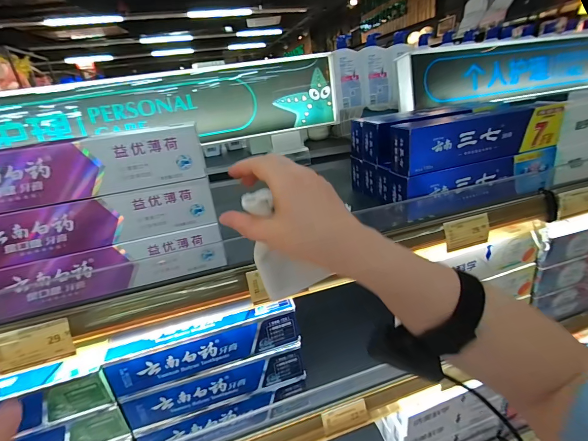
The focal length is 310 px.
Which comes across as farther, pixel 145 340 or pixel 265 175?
pixel 145 340

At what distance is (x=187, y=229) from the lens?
31.7 cm

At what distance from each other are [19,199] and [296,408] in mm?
405

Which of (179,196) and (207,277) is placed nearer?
(179,196)

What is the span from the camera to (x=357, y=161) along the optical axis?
489 millimetres

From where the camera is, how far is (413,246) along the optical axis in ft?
1.473

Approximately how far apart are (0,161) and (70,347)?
17.7cm

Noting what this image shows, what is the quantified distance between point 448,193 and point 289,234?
0.239 meters

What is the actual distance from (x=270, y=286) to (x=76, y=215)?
7.41 inches

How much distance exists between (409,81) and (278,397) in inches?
31.15

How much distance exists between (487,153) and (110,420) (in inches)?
21.88

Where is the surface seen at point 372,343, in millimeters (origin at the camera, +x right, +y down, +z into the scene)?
(76, 119, 306)

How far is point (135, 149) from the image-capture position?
276 millimetres

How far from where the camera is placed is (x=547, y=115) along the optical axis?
1.253 feet

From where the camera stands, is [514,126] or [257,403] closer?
[514,126]

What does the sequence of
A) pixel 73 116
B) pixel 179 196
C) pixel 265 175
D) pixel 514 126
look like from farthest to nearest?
pixel 73 116, pixel 514 126, pixel 179 196, pixel 265 175

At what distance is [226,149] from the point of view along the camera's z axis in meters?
1.139

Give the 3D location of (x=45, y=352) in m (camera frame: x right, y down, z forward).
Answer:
(-0.233, 0.124, 0.304)

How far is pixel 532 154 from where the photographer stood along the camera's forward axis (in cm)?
39.4

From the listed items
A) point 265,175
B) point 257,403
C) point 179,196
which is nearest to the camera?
point 265,175

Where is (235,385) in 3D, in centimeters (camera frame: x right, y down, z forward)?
(-7.3, 20.8, 40.2)

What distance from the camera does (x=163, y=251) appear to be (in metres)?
0.317

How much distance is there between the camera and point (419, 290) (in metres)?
0.254
